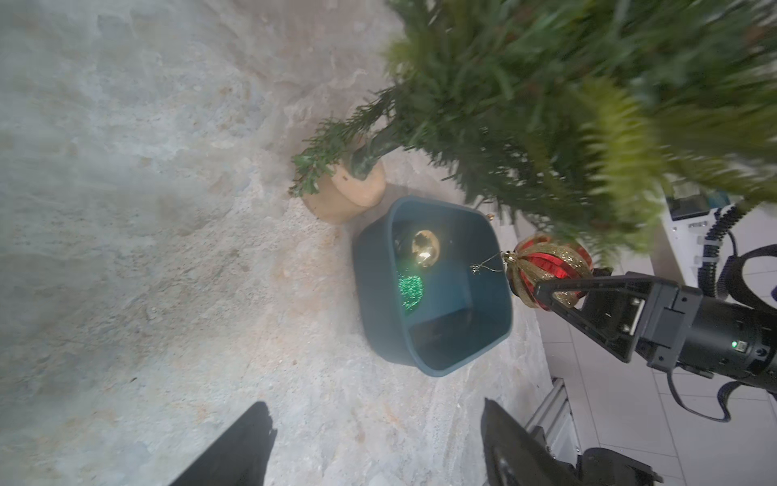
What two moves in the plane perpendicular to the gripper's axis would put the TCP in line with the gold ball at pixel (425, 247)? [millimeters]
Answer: It's 49 mm right and 42 mm down.
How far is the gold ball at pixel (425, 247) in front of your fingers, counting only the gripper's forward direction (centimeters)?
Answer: 20.5 cm in the pointing direction.
